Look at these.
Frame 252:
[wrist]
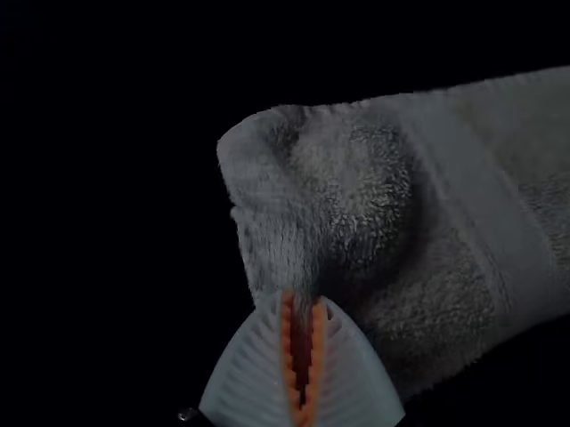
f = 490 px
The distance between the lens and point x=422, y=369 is 20.7 cm.
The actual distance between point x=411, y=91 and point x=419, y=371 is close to 12.2 cm.
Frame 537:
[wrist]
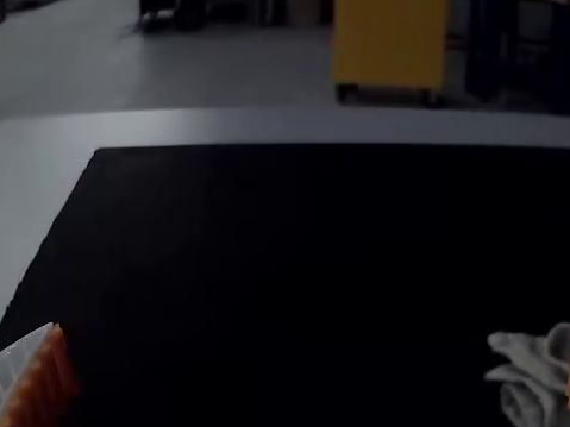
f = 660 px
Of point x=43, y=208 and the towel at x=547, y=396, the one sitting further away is point x=43, y=208.
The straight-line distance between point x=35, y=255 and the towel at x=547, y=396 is 47.2 cm.
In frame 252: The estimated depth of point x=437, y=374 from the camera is 20.9 cm.
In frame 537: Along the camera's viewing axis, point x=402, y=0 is 423.2 cm out.
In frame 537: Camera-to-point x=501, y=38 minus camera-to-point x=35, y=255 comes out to 435.2 cm.
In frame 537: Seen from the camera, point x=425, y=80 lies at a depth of 447.1 cm.
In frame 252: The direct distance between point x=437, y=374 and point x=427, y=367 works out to 0.8 cm.
